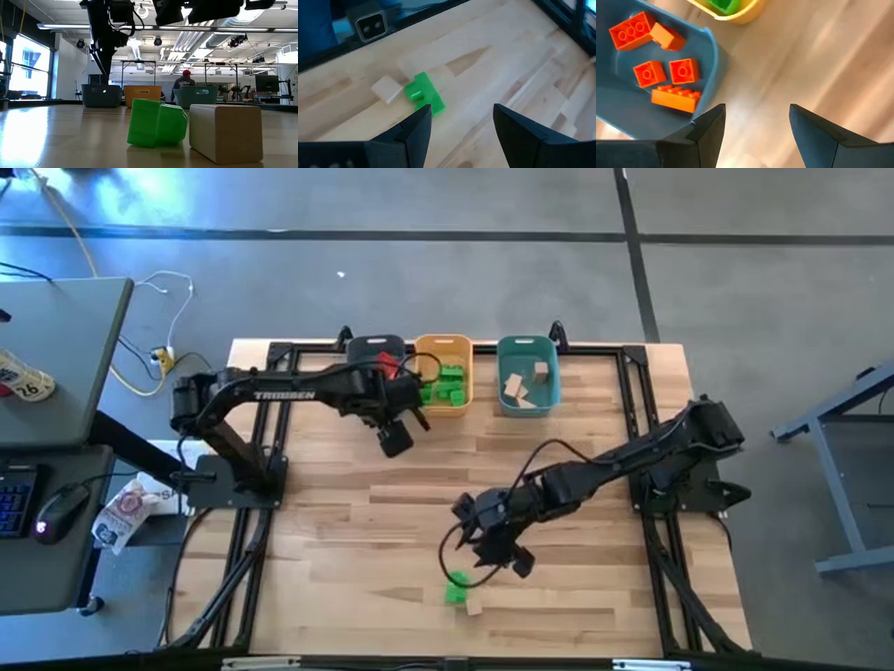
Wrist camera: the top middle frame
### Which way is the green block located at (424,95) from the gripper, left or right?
Left

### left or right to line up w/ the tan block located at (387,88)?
Left

